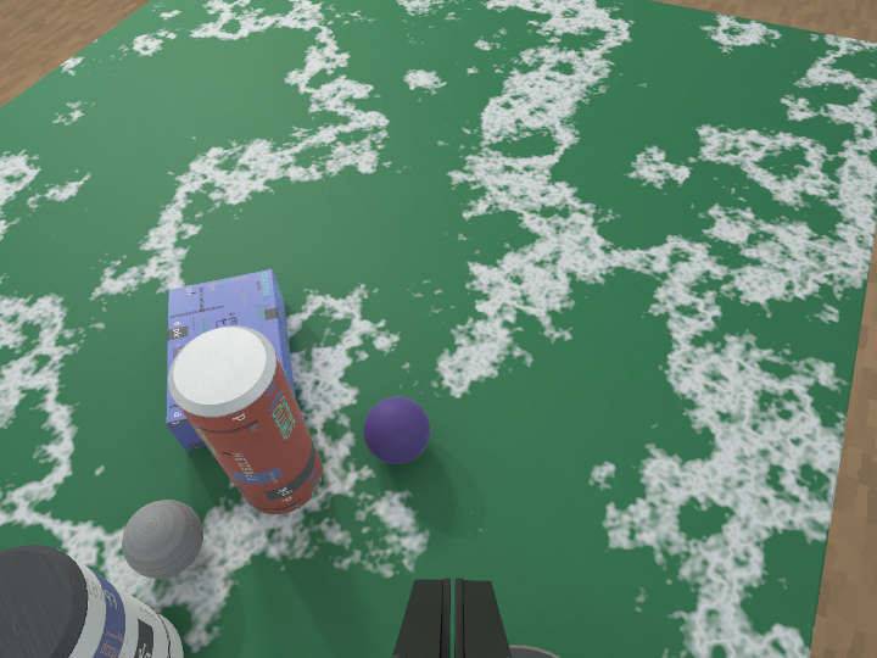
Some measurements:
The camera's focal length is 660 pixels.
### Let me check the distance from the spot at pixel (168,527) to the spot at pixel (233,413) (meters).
about 0.107 m

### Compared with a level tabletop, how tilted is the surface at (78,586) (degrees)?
about 46°

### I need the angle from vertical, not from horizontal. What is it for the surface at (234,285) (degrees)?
about 90°

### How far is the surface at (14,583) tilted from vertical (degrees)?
about 90°

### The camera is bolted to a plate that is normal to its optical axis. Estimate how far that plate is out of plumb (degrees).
about 54°

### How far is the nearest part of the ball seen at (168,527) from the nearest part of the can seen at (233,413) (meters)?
about 0.027 m

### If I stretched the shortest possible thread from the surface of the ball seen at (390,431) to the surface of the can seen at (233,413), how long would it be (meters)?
about 0.031 m

